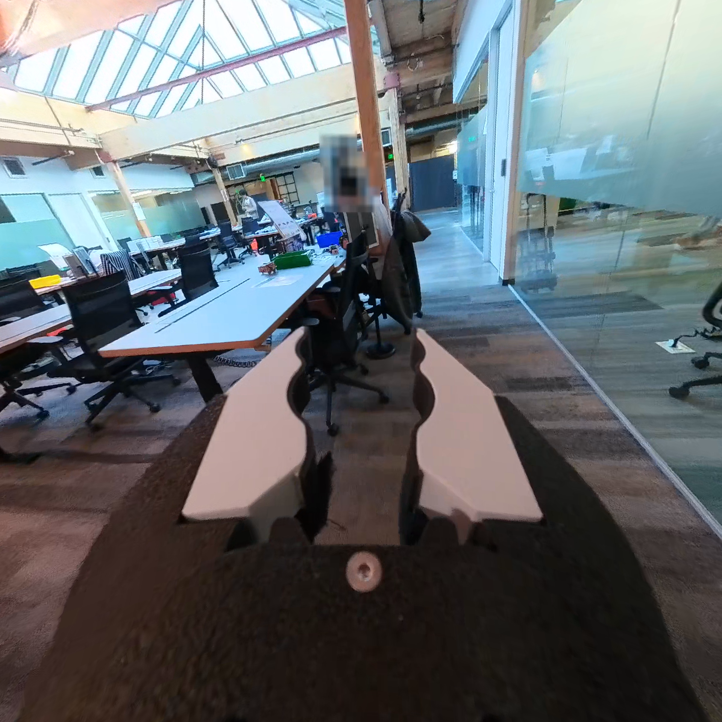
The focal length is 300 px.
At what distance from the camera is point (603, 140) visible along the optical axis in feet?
4.959

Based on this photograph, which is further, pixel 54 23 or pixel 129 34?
pixel 129 34

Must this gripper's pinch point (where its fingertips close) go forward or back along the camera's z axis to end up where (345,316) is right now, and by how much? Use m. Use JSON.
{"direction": "forward", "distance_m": 1.464}

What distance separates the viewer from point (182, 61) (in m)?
4.927

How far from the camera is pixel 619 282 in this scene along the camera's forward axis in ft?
7.582

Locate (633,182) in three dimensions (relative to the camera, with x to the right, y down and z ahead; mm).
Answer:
(1191, -781, 1323)

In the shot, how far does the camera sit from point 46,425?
236.2 cm

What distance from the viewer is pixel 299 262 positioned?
7.373 ft

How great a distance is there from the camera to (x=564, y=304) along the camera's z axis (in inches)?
106.70

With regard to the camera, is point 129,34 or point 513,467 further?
point 129,34

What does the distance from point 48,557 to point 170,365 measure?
6.121 ft

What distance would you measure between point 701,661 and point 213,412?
1.382 m

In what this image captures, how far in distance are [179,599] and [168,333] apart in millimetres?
1552

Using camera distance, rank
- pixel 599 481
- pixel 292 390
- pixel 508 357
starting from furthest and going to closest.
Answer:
pixel 508 357 → pixel 599 481 → pixel 292 390

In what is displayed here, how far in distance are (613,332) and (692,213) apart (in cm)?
138.7

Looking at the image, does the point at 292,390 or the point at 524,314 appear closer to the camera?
the point at 292,390

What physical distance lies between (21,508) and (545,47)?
14.168 ft

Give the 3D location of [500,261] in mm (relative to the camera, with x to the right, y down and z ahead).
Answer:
(1549, -1110, 3367)

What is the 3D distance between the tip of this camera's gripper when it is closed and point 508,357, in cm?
224.4

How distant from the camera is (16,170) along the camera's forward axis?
4.971 metres

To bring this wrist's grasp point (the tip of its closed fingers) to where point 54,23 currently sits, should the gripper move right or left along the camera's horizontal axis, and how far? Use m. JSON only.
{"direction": "left", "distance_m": 2.812}

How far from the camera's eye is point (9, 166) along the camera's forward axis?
193.78 inches

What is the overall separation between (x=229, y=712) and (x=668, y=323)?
309.8 cm

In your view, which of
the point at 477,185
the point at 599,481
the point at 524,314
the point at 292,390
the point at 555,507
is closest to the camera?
the point at 555,507

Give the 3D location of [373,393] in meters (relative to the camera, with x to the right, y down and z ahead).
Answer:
(0.084, 0.220, 2.026)

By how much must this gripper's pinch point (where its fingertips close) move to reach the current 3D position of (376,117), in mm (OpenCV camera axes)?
(143, -2230, 2636)

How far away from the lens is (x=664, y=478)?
3.965 ft
